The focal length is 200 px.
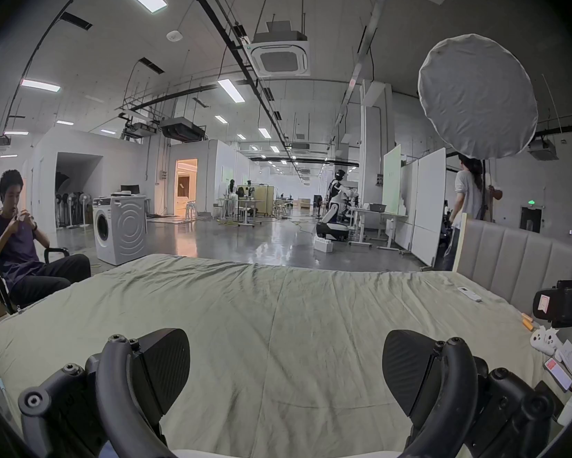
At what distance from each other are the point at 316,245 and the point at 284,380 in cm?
311.0

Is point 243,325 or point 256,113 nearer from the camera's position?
point 243,325

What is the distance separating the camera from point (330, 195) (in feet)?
13.808

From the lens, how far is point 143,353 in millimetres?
57

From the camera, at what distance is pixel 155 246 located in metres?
3.077

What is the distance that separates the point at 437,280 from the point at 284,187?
7001mm

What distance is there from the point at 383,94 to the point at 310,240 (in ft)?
18.311

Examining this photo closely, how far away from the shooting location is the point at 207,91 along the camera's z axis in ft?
17.734

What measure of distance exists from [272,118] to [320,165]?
8.183 feet

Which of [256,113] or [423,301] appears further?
[256,113]

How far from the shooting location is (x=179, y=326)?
0.452 meters

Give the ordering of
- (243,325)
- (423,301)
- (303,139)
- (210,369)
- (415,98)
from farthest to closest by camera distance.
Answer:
(303,139) → (415,98) → (423,301) → (243,325) → (210,369)

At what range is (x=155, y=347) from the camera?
0.067 meters

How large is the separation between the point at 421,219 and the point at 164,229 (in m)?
5.820

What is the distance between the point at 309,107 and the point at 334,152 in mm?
2001

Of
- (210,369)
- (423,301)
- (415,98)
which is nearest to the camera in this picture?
(210,369)

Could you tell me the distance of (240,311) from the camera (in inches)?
22.87

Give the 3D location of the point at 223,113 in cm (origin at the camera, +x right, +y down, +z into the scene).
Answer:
(-242.7, -455.1, 664.5)

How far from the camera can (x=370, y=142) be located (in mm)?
5410

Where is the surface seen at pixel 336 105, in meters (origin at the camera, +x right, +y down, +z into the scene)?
(1.781, -4.479, 6.080)

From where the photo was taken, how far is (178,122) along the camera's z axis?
5.319 metres

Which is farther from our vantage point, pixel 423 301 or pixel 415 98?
pixel 415 98

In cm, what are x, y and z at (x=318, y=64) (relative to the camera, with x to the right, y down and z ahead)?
(91.1, -478.3, 440.4)
